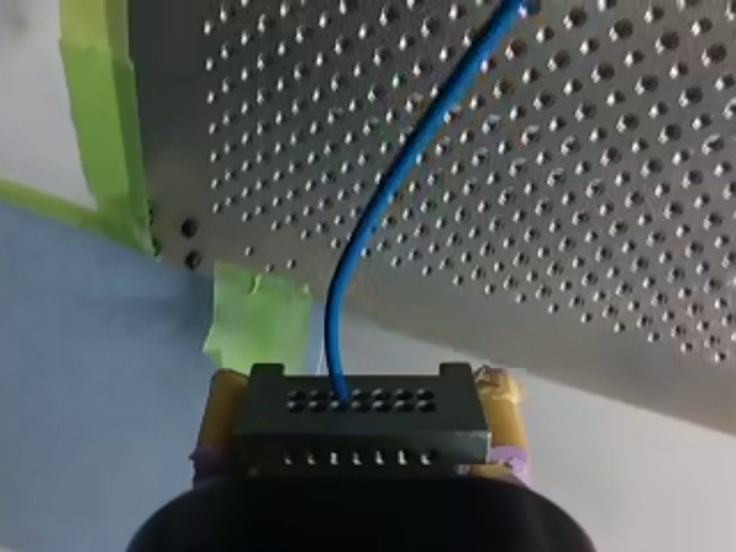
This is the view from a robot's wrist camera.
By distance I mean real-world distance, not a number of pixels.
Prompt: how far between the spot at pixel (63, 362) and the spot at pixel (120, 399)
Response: About 5.9 centimetres

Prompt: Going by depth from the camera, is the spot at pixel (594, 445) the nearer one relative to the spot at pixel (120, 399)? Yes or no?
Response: Yes

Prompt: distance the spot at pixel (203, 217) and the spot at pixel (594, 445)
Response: About 32.7 centimetres

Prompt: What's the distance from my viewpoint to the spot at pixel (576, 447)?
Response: About 52.3 centimetres

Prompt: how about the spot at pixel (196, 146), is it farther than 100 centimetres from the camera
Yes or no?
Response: No

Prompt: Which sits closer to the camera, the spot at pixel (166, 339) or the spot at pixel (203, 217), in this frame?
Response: The spot at pixel (203, 217)

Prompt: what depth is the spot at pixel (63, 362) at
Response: About 60.9 centimetres

